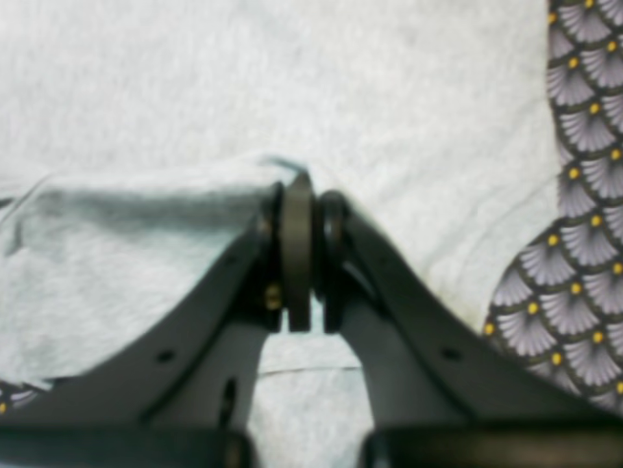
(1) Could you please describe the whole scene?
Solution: A pale grey fabric item, with a fold and visible seams, lies over a dark surface with a repeating decorative pattern. Blurry dark gripper parts reach in from the bottom of the view towards the fold in the fabric.
(2) How long would a straight line from the T-shirt at [123, 215] to the point at [439, 106] be (mm)? Leave out the unit.
Solution: 179
(3) Give me the depth of the point at [111, 62]. (in mm) Leave out the unit.
Solution: 187
(4) the depth at the T-shirt at [123, 215] (mm)? Leave out the unit.
Solution: 181
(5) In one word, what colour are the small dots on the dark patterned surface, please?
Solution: Yellow
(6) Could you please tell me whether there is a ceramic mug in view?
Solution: No, there is no ceramic mug in view.
(7) Tell me how far into the scene the point at [418, 413] sits, measured from the camera. (in mm) Leave out the unit.
Solution: 61
